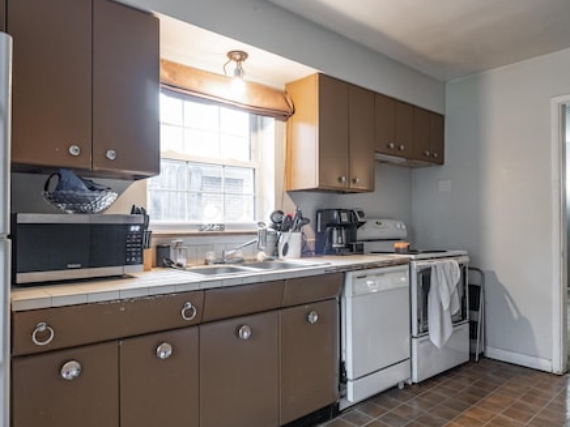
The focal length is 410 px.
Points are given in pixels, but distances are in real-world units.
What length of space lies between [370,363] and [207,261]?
121 cm

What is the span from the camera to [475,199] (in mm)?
3698

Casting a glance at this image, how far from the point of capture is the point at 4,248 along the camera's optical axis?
1191mm

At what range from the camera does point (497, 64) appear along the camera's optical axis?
11.4ft

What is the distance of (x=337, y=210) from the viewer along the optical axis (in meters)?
3.16

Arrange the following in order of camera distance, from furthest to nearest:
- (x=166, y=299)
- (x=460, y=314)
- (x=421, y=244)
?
(x=421, y=244) > (x=460, y=314) > (x=166, y=299)

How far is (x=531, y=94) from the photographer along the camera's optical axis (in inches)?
132

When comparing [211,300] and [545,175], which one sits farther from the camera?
[545,175]

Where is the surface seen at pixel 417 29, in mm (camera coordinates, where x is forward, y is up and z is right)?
(2833, 1277, 918)

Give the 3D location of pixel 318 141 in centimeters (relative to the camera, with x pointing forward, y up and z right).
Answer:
(283, 50, 23)

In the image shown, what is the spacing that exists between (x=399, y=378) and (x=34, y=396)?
86.6 inches

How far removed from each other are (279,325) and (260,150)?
1.40m

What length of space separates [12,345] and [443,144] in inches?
144

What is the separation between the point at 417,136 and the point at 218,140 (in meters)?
1.80

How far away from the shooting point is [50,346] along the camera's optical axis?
4.71ft

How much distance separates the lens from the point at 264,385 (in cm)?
207

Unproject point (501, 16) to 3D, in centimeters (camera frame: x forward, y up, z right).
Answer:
(265, 128, 140)

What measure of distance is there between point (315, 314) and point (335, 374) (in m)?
0.42

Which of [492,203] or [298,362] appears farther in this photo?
[492,203]

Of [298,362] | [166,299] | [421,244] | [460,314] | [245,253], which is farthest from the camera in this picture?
[421,244]

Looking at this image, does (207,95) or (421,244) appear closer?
(207,95)

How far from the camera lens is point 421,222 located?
13.4ft

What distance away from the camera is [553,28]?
2814 millimetres
